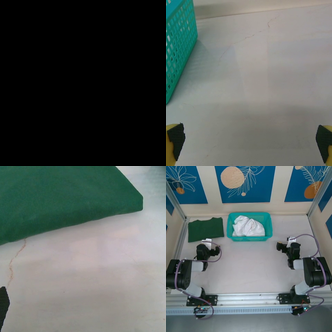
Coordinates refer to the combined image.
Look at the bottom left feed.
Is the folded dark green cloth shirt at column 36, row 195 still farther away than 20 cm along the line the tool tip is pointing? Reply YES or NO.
NO.
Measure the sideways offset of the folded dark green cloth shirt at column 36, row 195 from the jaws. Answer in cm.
Left 6.6 cm.
